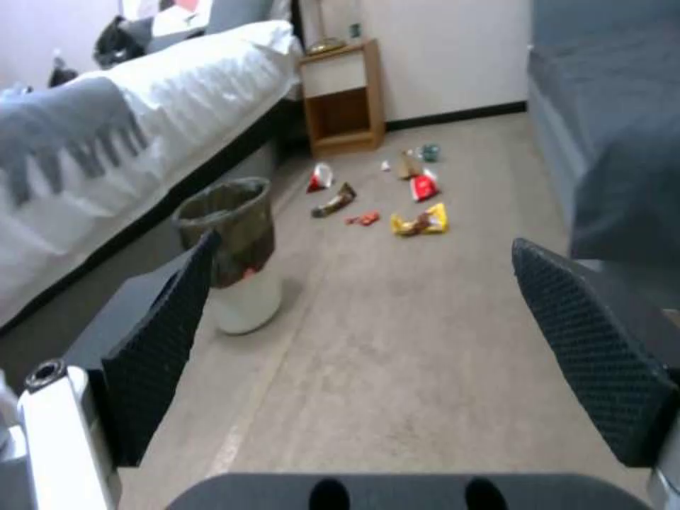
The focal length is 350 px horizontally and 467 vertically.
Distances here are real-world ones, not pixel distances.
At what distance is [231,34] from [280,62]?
0.792 feet

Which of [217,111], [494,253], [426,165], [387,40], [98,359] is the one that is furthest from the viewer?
[387,40]

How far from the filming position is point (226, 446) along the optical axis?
653mm

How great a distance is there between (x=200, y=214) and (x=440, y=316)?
66.7 cm

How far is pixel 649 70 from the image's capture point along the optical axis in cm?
82.9

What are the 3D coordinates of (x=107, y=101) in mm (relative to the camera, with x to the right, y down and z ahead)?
(-646, -316, 948)

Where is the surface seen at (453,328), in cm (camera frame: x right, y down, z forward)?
(25.1, 12.4, 77.4)

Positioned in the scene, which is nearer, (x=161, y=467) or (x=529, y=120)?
(x=161, y=467)

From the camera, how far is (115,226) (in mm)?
968

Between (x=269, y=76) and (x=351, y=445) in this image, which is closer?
(x=351, y=445)

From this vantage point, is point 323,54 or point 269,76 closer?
point 269,76

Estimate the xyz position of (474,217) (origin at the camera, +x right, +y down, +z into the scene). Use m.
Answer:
(0.438, -0.091, 1.144)

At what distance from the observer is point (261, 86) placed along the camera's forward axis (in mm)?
1580

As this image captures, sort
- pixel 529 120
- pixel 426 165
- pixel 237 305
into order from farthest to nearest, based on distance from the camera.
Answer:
1. pixel 529 120
2. pixel 426 165
3. pixel 237 305

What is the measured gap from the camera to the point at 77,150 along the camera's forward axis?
862mm

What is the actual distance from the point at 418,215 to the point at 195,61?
0.927 meters

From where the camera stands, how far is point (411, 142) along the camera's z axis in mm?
1911

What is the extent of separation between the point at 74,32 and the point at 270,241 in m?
2.842

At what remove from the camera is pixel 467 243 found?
103.0 cm

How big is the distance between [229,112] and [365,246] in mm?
709

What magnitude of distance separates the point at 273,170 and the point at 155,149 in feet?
3.092

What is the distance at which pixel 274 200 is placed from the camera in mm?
1658

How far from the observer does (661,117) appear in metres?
0.591
